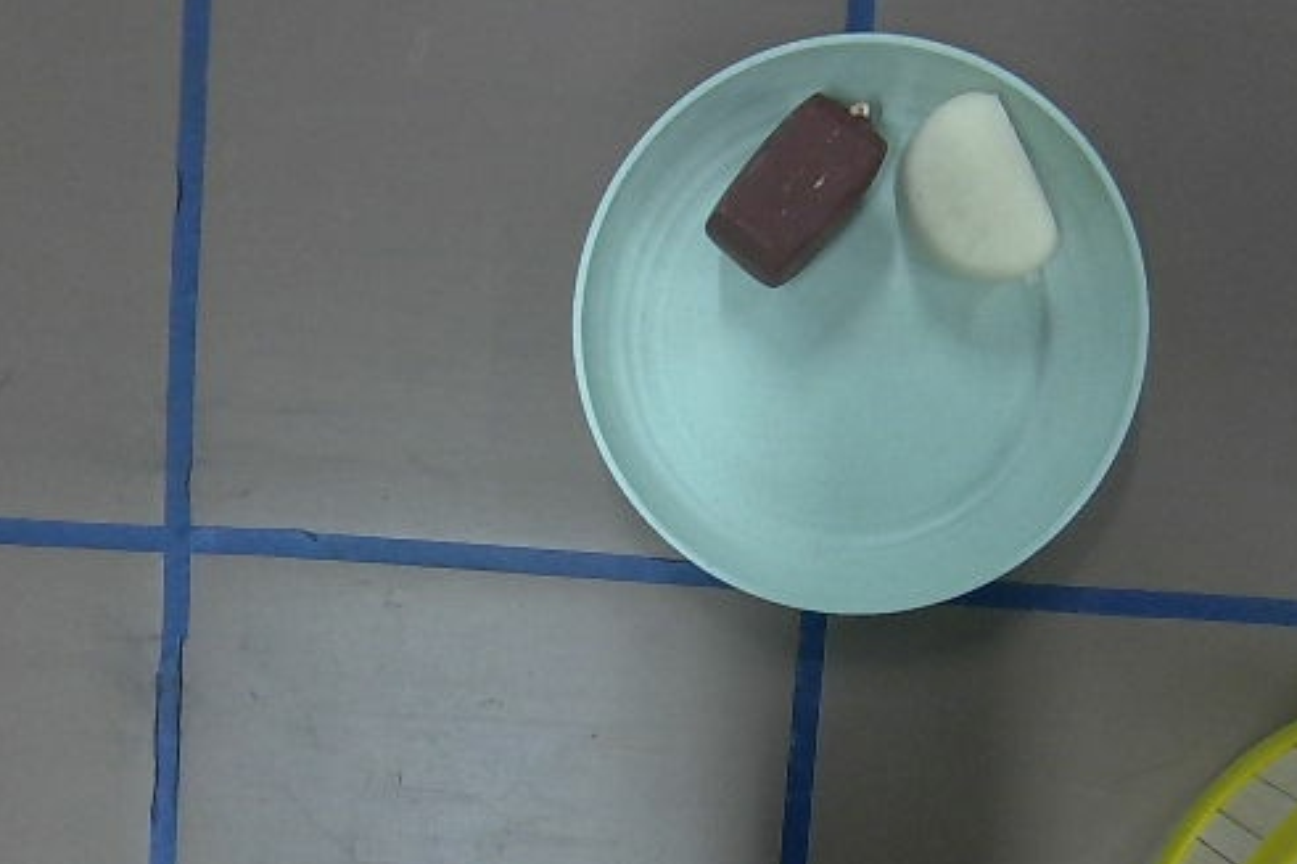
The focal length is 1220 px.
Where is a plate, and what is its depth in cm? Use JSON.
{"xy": [862, 434], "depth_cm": 45.2}
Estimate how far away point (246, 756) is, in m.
0.469
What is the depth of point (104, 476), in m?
0.462
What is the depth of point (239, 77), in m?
0.450
